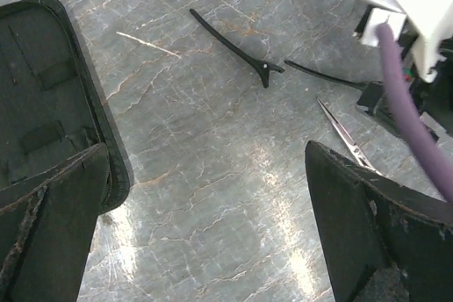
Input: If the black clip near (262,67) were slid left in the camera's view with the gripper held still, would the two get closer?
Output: Yes
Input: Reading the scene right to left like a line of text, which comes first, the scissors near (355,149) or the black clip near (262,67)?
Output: The scissors
